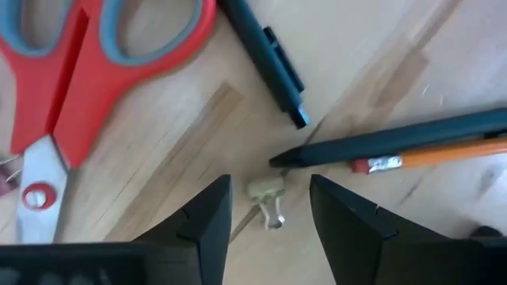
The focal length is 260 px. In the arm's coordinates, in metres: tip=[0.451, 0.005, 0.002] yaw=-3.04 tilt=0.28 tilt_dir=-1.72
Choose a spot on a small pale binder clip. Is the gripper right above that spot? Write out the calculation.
Small pale binder clip: at (267, 195)
Going straight down, the gripper lands at: (276, 185)
Gap right in the image ≈ -0.004 m
Gap up in the image ≈ -0.005 m
Image right, in the arm's axes = (cos(yaw), sin(yaw)) = (cos(-3.04), sin(-3.04)) = (-0.995, -0.101)
Image up, in the arm's axes = (-sin(yaw), cos(yaw)) = (0.101, -0.995)
Move = gap right × image right + gap up × image up = -0.004 × (-0.995, -0.101) + (-0.005) × (0.101, -0.995) = (0.003, 0.005) m
Target = tip + move = (0.451, 0.005) + (0.003, 0.005) = (0.454, 0.010) m
Distance to move = √(0.003² + 0.005²) = 0.006 m
Lined up (within 0.02 m)? 0.006 < 0.02, so yes
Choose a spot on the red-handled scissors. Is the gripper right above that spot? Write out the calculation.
Red-handled scissors: at (88, 88)
Going straight down, the gripper lands at: (276, 185)
Gap right in the image ≈ -0.071 m
Gap up in the image ≈ 0.039 m
Image right, in the arm's axes = (cos(yaw), sin(yaw)) = (cos(-3.04), sin(-3.04)) = (-0.995, -0.101)
Image up, in the arm's axes = (-sin(yaw), cos(yaw)) = (0.101, -0.995)
Move = gap right × image right + gap up × image up = -0.071 × (-0.995, -0.101) + 0.039 × (0.101, -0.995) = (0.075, -0.032) m
Target = tip + move = (0.451, 0.005) + (0.075, -0.032) = (0.526, -0.027) m
Distance to move = √(0.075² + (-0.032)²) = 0.082 m
Lined up (within 0.02 m)? 0.082 ≥ 0.02, so no
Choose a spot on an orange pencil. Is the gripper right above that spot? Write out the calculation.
Orange pencil: at (444, 155)
Going straight down, the gripper lands at: (276, 185)
Gap right in the image ≈ 0.074 m
Gap up in the image ≈ 0.013 m
Image right, in the arm's axes = (cos(yaw), sin(yaw)) = (cos(-3.04), sin(-3.04)) = (-0.995, -0.101)
Image up, in the arm's axes = (-sin(yaw), cos(yaw)) = (0.101, -0.995)
Move = gap right × image right + gap up × image up = 0.074 × (-0.995, -0.101) + 0.013 × (0.101, -0.995) = (-0.072, -0.020) m
Target = tip + move = (0.451, 0.005) + (-0.072, -0.020) = (0.379, -0.015) m
Distance to move = √((-0.072)² + (-0.020)²) = 0.075 m
Lined up (within 0.02 m)? 0.075 ≥ 0.02, so no
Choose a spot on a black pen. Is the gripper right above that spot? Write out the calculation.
Black pen: at (396, 141)
Going straight down, the gripper lands at: (276, 185)
Gap right in the image ≈ 0.050 m
Gap up in the image ≈ 0.019 m
Image right, in the arm's axes = (cos(yaw), sin(yaw)) = (cos(-3.04), sin(-3.04)) = (-0.995, -0.101)
Image up, in the arm's axes = (-sin(yaw), cos(yaw)) = (0.101, -0.995)
Move = gap right × image right + gap up × image up = 0.050 × (-0.995, -0.101) + 0.019 × (0.101, -0.995) = (-0.048, -0.024) m
Target = tip + move = (0.451, 0.005) + (-0.048, -0.024) = (0.403, -0.019) m
Distance to move = √((-0.048)² + (-0.024)²) = 0.054 m
Lined up (within 0.02 m)? 0.054 ≥ 0.02, so no
